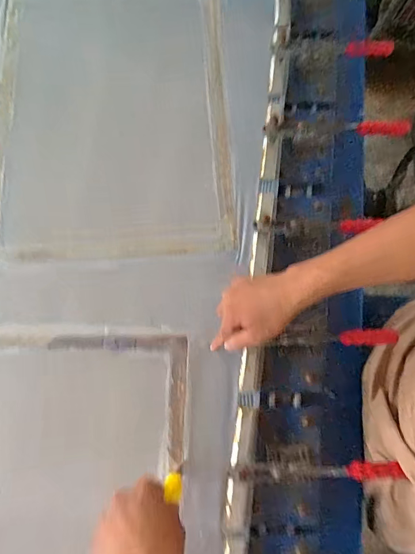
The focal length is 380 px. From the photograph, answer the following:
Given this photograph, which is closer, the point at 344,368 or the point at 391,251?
the point at 391,251

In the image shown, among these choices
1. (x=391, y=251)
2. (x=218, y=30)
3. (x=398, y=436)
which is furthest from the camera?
(x=218, y=30)

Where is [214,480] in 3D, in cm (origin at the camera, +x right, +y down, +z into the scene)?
(1.0, 27.1, 50.0)

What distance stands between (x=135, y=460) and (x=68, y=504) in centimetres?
11.6

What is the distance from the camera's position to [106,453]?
0.620 m

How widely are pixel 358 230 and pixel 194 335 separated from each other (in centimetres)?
29.5

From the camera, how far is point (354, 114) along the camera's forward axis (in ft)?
2.356

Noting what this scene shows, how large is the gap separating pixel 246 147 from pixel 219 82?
278 mm

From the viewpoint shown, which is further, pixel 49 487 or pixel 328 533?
pixel 49 487

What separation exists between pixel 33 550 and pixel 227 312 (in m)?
0.453

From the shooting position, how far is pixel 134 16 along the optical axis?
849 mm

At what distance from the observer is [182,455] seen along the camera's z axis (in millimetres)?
504

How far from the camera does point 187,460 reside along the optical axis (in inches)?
19.77

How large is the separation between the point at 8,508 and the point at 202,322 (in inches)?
15.59

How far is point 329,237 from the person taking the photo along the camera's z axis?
0.587 m

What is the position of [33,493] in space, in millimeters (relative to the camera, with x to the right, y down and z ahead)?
(-266, 330, 569)

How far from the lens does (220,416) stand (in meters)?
0.533

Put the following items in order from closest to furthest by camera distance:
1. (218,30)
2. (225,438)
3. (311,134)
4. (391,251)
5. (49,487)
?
(391,251)
(225,438)
(49,487)
(311,134)
(218,30)

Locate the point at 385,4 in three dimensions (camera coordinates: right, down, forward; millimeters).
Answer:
(681, -1036, 1470)

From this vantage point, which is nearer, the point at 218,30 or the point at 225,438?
the point at 225,438

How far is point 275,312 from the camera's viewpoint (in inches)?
17.86

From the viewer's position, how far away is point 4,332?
21.85 inches
